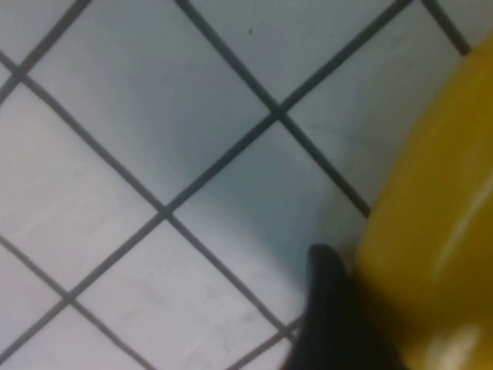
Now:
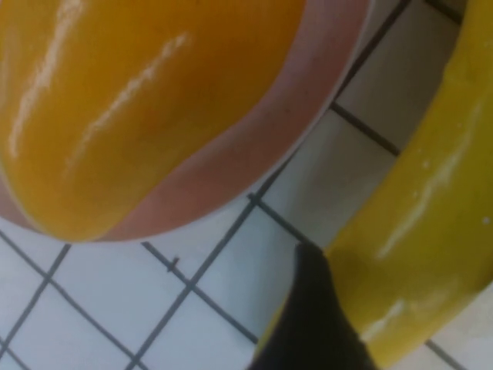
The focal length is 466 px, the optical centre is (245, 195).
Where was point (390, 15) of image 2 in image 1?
out of view
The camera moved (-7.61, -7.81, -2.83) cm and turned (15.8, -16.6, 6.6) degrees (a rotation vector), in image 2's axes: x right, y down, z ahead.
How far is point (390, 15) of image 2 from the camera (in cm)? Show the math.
Match in image 1: out of view, so can't triangulate
Depth ≈ 15.2 cm
